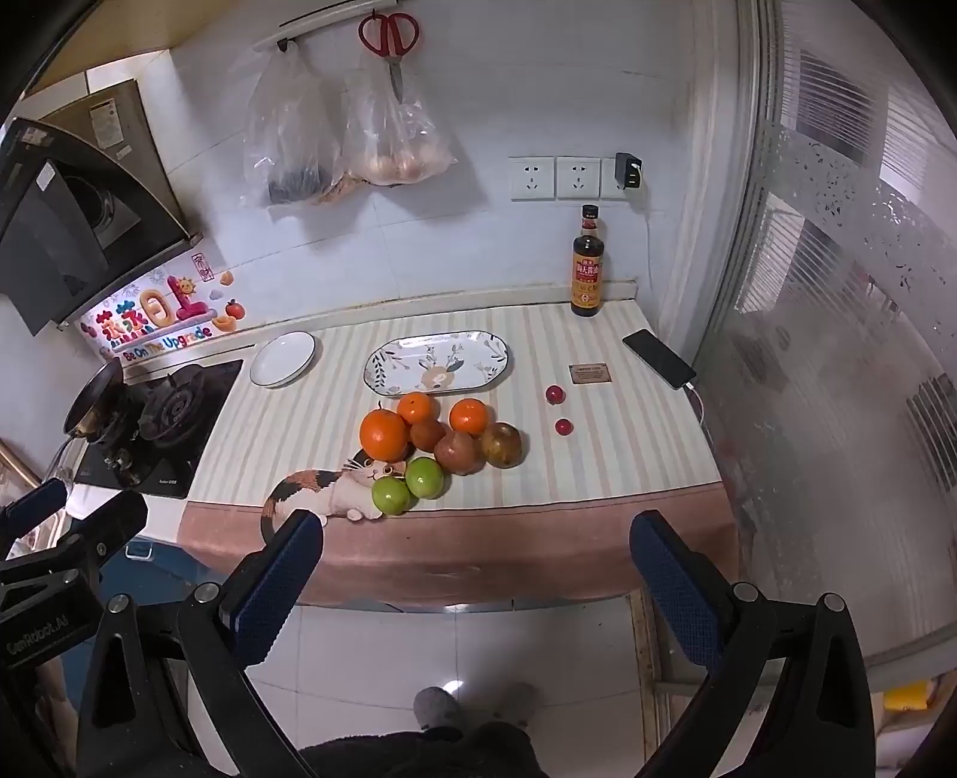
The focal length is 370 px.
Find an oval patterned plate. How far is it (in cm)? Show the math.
Position in the image: (466, 360)
Opposite edges: (364, 369), (508, 357)
Size in pixels = √((508 − 364)² + (369 − 357)²) = 144 px
Physical size ≈ 28.1 cm
Distance from the camera = focal length × physical size / size in pixels = 370 × 28.1 / 144 = 72.2 cm
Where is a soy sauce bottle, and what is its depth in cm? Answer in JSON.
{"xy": [590, 247], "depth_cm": 65.0}
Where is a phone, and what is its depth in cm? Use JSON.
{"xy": [659, 358], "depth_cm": 66.3}
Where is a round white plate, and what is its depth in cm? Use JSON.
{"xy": [284, 358], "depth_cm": 79.2}
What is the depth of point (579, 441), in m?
0.578
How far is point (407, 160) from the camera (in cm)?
47.8
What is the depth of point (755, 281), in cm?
48.7
